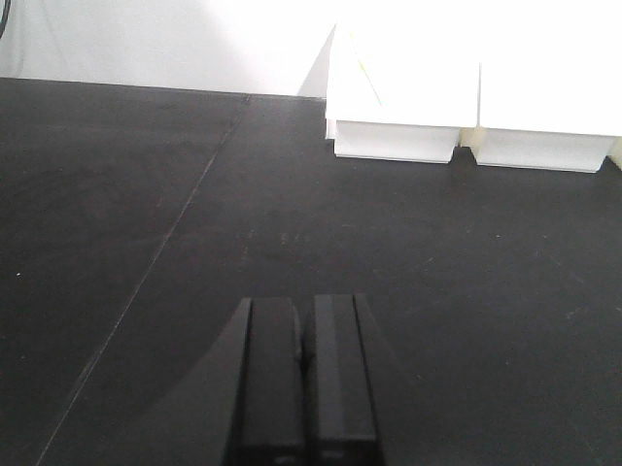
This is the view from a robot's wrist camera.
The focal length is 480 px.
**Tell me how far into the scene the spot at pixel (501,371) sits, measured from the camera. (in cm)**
The depth is 29.6 centimetres.

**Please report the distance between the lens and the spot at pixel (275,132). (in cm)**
Its depth is about 59.7 centimetres.

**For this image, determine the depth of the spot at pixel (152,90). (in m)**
Looks like 0.711 metres.

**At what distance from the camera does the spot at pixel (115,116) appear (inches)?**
24.6 inches, roughly.

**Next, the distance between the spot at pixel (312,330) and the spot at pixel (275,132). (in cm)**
Looks like 51.4 centimetres.

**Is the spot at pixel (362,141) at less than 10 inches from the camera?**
no

